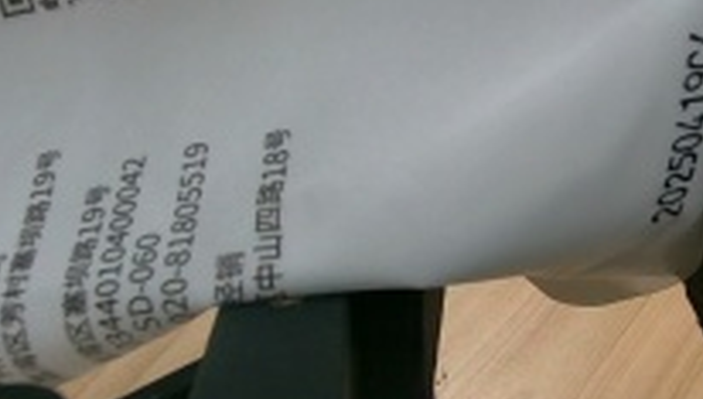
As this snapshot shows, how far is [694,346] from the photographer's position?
0.233m

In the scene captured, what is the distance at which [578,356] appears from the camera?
0.236m

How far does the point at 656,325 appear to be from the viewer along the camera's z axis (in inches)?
9.51

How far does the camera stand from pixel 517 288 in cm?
26.3
